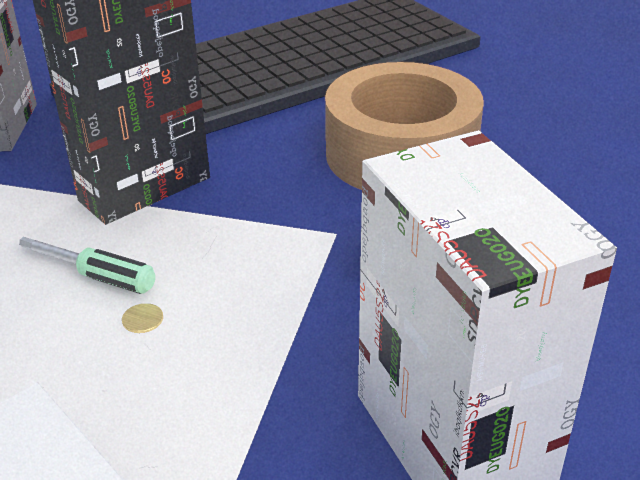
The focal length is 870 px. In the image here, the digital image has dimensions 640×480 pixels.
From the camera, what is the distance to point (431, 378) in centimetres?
36.3

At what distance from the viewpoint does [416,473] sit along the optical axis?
40.9 centimetres

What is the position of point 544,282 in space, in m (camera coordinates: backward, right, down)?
(-0.314, 0.081, 0.015)

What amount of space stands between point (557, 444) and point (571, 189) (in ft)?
0.883

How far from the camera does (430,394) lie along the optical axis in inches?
14.51

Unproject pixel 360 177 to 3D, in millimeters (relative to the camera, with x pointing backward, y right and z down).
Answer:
(-609, 28, -44)

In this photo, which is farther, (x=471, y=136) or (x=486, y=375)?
(x=471, y=136)

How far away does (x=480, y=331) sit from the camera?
1.031 feet

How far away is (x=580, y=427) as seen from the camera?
0.442 meters

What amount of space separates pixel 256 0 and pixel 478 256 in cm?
63.8

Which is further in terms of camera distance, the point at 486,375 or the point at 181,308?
the point at 181,308

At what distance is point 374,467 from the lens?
0.424 m

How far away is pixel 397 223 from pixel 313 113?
36.4 cm

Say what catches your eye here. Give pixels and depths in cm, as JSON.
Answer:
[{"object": "screwdriver", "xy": [101, 265], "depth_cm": 52.4}, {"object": "coin", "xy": [142, 318], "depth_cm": 50.8}]

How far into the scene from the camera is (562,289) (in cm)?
32.1

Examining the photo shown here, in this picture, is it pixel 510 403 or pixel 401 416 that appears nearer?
pixel 510 403

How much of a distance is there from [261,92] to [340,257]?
20.1 cm

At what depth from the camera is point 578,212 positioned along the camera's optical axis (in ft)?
1.933
